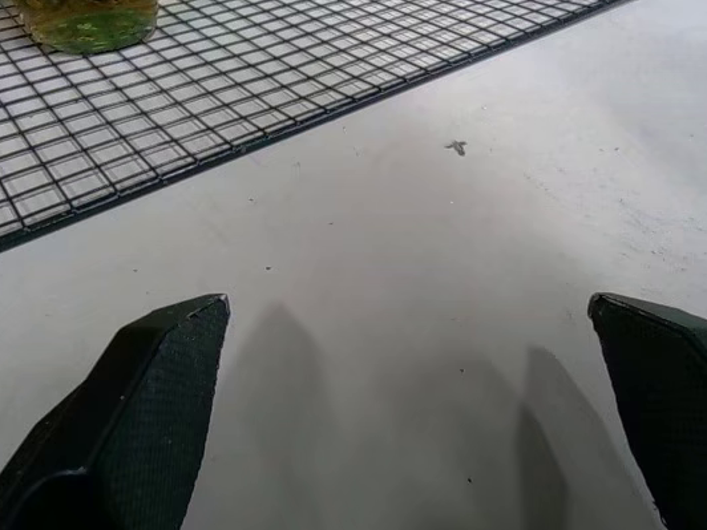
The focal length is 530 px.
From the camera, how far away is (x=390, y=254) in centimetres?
13.6

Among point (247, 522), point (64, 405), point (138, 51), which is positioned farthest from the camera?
point (138, 51)

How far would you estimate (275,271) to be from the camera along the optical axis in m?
0.13

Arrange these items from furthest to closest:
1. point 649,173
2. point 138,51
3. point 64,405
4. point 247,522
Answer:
point 138,51 → point 649,173 → point 247,522 → point 64,405

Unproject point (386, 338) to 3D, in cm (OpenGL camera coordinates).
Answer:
(0.7, -1.6, -11.7)

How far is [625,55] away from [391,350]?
0.625 ft

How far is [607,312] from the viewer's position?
0.09m

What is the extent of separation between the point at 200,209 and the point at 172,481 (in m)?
0.09

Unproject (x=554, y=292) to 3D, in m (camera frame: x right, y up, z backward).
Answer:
(0.049, -0.007, -0.127)

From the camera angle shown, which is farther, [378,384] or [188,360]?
[378,384]

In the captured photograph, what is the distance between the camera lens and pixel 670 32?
0.800ft

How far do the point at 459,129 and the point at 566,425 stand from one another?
11.2 cm

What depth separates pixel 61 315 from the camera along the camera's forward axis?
120 mm

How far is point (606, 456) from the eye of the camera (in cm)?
9.6

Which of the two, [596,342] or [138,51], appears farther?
[138,51]

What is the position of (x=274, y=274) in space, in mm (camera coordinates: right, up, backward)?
(-19, -2, -131)

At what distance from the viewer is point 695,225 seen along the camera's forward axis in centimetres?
14.6

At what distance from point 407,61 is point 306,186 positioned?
9.4cm

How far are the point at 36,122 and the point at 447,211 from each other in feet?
0.47

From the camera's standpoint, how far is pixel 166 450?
2.82 inches

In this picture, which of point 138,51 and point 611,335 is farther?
point 138,51

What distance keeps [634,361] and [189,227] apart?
11.0cm

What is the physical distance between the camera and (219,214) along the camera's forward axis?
0.482 ft
